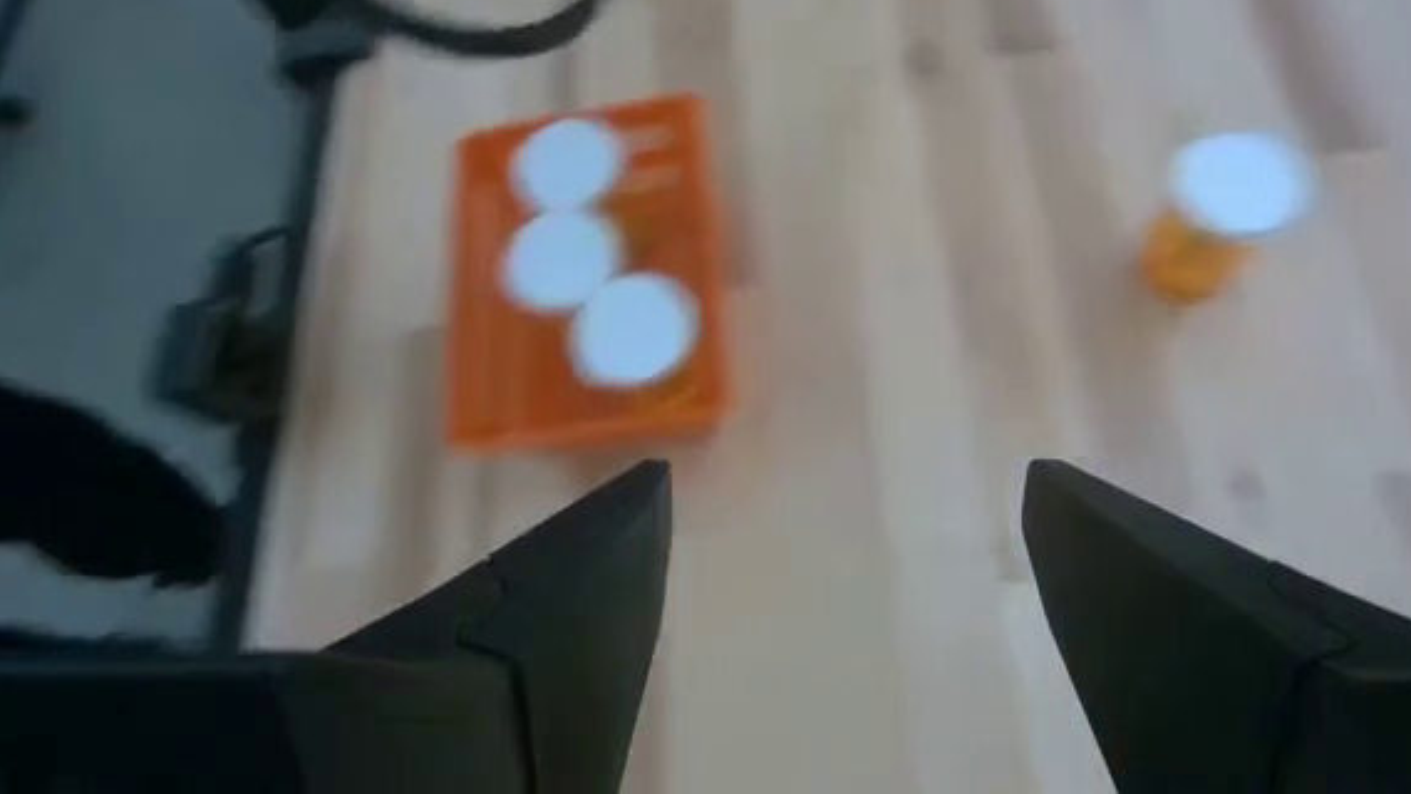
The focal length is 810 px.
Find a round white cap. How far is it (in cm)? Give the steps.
Location: (636, 323)
Edge pixels: (571, 330), (698, 330)
Size in pixels = 698 - 571 = 127 px
Actual size ≈ 4.8 cm
Depth = focal length × actual size / size in pixels = 810 × 4.8 / 127 = 30.6 cm
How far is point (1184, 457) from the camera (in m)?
0.33
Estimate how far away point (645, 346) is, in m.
0.30
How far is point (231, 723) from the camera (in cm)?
3.5
